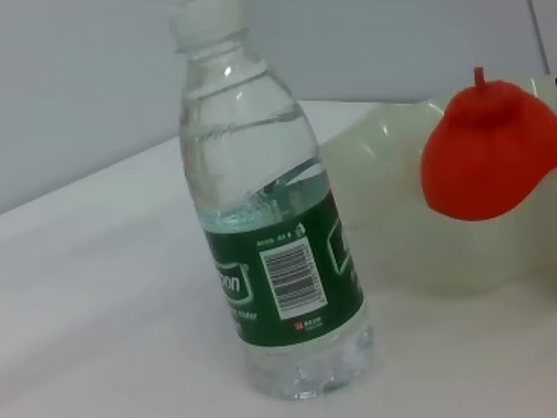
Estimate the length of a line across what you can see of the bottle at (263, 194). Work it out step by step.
Actual span ≈ 5.7 cm
Opposite edges: (199, 215), (326, 175)
Span in pixels = √((326 - 199)² + (215 - 175)²) = 133 px
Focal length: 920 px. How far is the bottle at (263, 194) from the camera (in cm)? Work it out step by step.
Distance = focal length × actual span / span in pixels = 920 × 5.7 / 133 = 39.4 cm
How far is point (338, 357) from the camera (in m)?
0.39
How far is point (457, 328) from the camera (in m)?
0.41
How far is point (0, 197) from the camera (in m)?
0.90
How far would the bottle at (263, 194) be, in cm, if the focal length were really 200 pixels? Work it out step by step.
Distance = focal length × actual span / span in pixels = 200 × 5.7 / 133 = 8.6 cm
